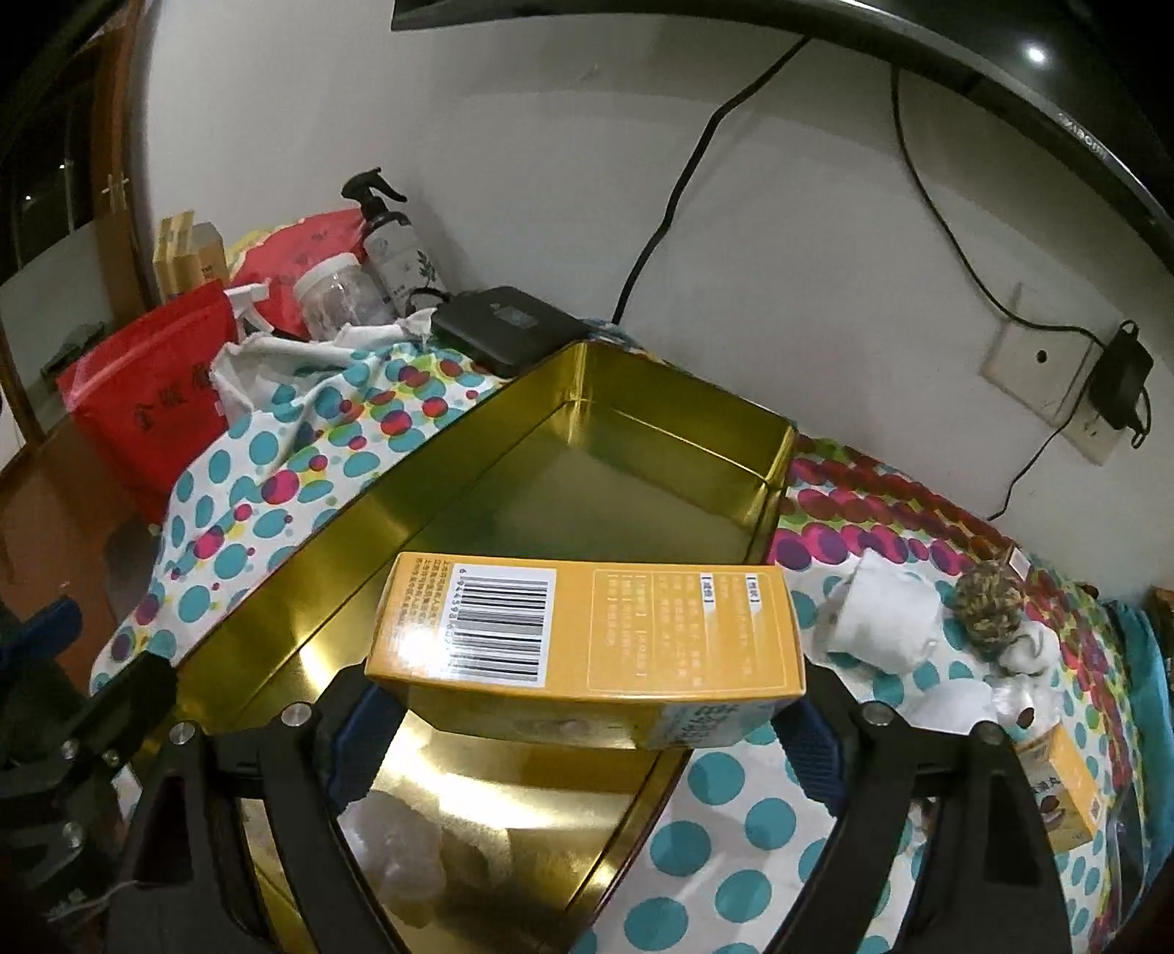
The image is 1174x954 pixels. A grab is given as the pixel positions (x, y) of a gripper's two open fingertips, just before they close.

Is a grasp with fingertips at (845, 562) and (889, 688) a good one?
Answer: Yes

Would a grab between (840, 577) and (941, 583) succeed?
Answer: No

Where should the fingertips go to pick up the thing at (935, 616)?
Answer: [[823, 566], [920, 688]]

